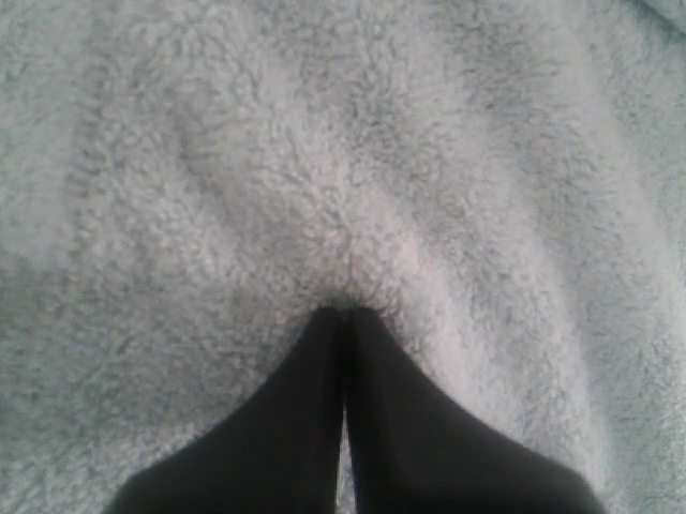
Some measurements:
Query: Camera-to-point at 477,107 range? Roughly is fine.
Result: 13 centimeters.
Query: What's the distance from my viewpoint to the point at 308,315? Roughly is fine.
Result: 12 centimeters.
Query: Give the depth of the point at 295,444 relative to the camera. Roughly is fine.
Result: 6 centimeters.
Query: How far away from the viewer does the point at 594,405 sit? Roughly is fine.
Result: 15 centimeters.
